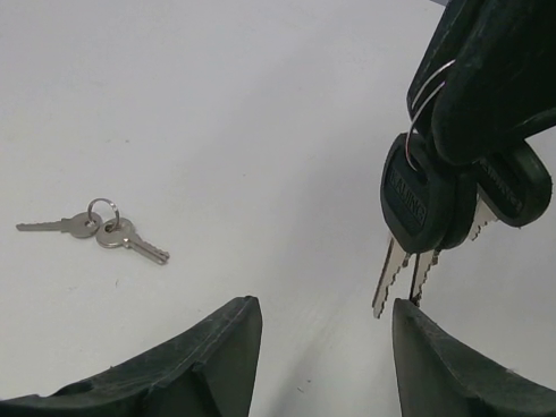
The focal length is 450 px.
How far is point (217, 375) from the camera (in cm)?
9.7
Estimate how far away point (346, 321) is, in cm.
24.4
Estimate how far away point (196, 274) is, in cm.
24.6
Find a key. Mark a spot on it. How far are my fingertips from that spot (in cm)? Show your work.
Where the fingertips would meet: at (324, 304), depth ≈ 15.0 cm
Key: at (77, 226), depth ≈ 25.1 cm
Ahead = object depth - fingertip depth = 25.1 - 15.0 = 10.1 cm
Right of the fingertips ≈ -14.4 cm
Down from the fingertips ≈ -3.3 cm
Total distance = sqrt(ahead^2 + right^2 + down^2) = sqrt(10.1^2 + (-14.4)^2 + (-3.3)^2) = 17.9 cm
